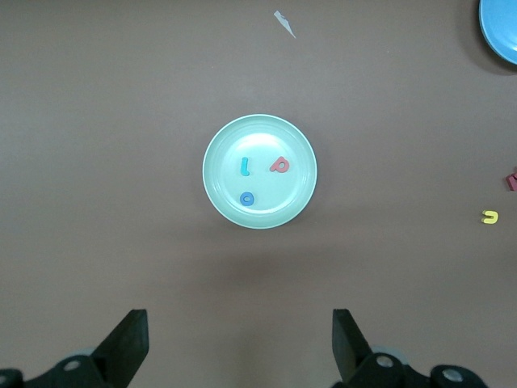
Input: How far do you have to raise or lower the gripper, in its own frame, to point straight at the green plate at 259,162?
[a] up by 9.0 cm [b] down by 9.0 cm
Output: a
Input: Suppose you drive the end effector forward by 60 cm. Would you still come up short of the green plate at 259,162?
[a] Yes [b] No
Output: b
